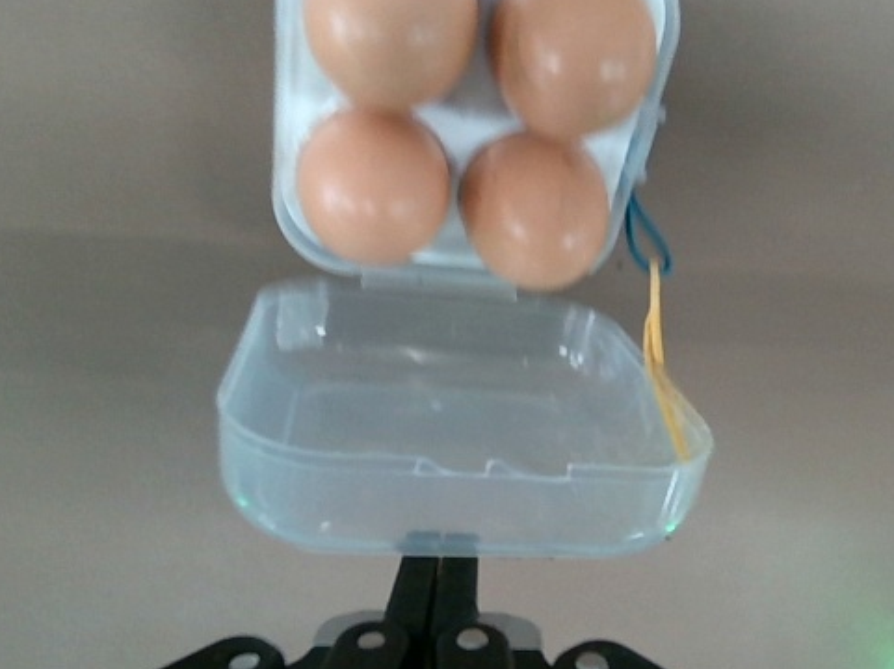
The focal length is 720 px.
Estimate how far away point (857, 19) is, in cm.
22.4
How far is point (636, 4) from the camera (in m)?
0.187
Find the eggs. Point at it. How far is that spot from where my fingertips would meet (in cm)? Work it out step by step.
Where the fingertips would meet: at (442, 585), depth ≈ 16.4 cm
Eggs: at (391, 15), depth ≈ 17.7 cm
Ahead = object depth - fingertip depth = 17.7 - 16.4 = 1.3 cm
Right of the fingertips ≈ -1.3 cm
Down from the fingertips ≈ -13.6 cm
Straight-line distance = sqrt(ahead^2 + right^2 + down^2) = sqrt(1.3^2 + (-1.3)^2 + (-13.6)^2) = 13.7 cm
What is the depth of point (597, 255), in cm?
22.0
